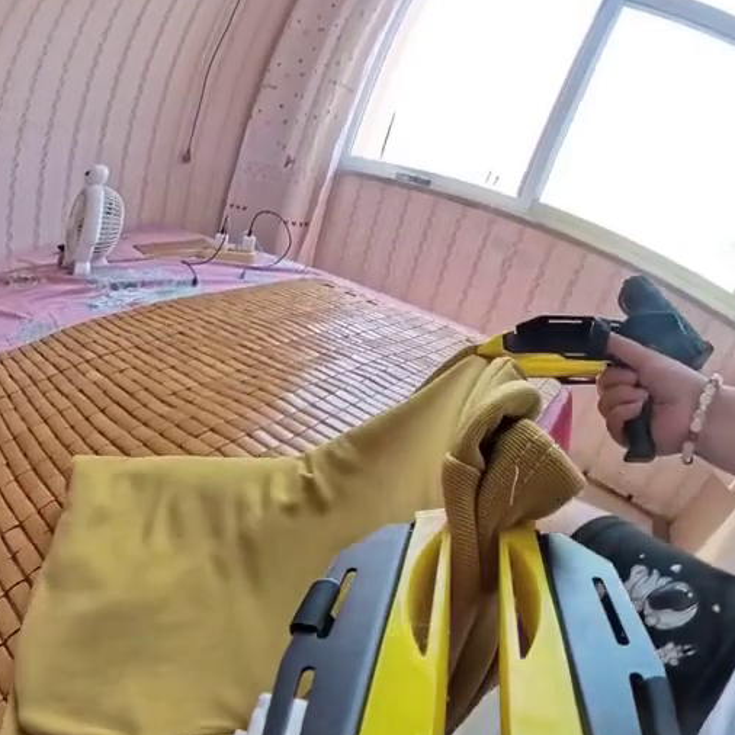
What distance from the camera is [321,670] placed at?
0.209 ft

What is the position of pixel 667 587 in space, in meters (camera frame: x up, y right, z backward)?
(-0.176, 0.255, -0.248)

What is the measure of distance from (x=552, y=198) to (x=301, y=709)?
197.6 cm

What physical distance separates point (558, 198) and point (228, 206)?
175.1 cm

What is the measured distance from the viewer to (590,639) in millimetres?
58

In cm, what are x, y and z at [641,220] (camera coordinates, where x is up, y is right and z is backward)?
(70.9, 106.0, -147.0)

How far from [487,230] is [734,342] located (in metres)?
1.14

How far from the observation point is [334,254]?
2201mm

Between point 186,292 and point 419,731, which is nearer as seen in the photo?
point 419,731

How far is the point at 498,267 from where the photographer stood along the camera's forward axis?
70.40 inches

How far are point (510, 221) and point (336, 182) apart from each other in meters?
0.92

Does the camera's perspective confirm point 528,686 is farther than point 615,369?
No

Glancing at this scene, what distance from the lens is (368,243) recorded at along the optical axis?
2.10m

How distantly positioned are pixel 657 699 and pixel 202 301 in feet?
3.90

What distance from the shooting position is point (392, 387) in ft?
2.65

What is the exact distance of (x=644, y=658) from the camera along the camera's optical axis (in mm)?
51

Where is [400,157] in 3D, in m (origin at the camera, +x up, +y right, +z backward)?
(1.057, 0.101, -2.008)

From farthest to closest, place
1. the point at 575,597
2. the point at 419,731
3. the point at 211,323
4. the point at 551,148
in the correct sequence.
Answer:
the point at 551,148, the point at 211,323, the point at 575,597, the point at 419,731

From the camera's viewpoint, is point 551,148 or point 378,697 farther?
point 551,148

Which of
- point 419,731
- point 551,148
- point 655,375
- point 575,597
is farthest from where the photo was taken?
point 551,148

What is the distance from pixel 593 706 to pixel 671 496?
2029 millimetres

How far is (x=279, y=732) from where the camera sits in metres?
0.05

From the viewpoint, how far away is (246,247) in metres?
1.59
